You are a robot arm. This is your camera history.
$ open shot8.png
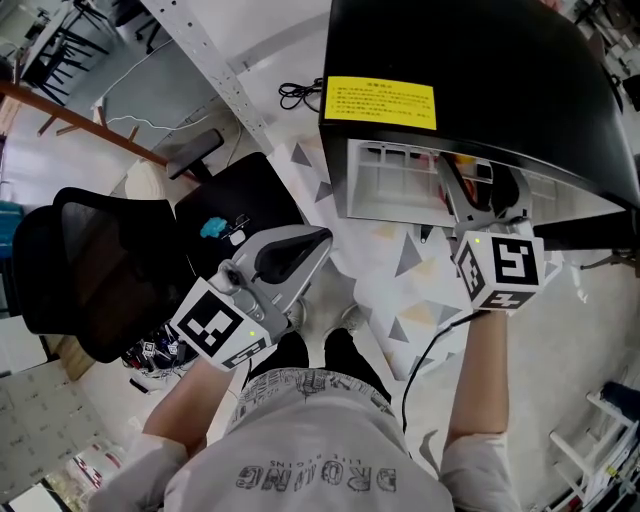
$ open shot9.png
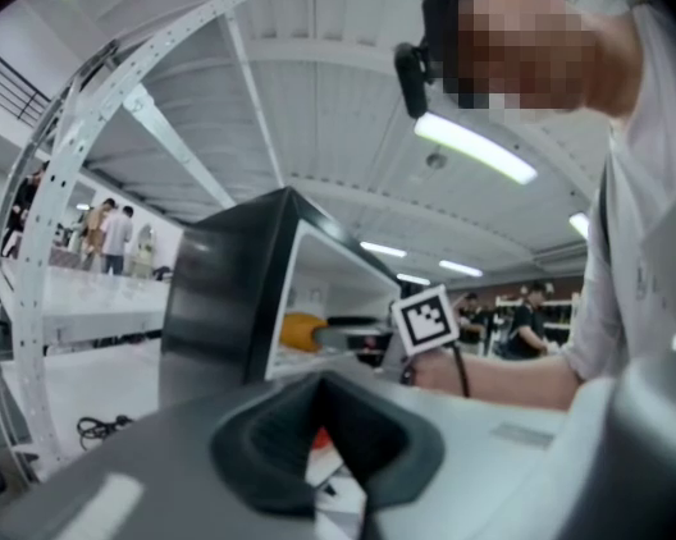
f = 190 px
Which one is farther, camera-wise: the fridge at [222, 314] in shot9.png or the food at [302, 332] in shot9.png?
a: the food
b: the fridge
a
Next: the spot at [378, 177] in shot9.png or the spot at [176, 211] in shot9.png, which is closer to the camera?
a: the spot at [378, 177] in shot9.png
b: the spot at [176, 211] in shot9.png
b
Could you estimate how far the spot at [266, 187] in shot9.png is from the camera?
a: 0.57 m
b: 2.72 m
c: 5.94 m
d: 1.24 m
d
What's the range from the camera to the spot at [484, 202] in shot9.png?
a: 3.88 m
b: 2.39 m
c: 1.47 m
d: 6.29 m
b
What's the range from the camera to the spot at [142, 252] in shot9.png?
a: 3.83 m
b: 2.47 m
b
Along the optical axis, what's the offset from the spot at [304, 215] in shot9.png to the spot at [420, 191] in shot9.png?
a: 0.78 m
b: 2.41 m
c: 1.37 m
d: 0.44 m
b
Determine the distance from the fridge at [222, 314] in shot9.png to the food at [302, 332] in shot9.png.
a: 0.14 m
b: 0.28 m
a
